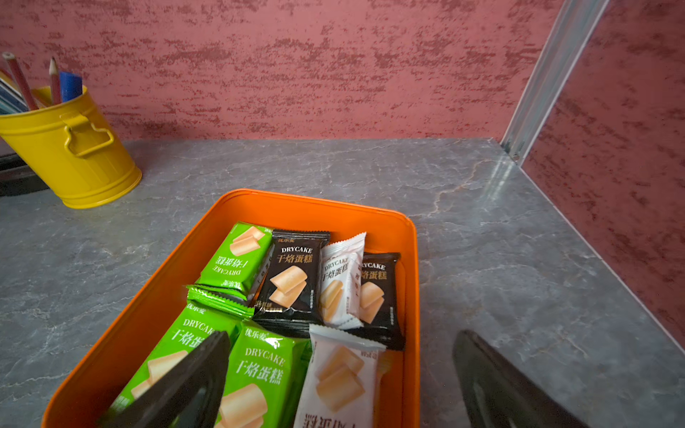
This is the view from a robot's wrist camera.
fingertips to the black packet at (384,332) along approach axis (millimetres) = 66
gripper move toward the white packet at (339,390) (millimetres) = left by 0 / down by 71 / forward by 24
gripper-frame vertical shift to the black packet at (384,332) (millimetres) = down by 76
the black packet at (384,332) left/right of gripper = right
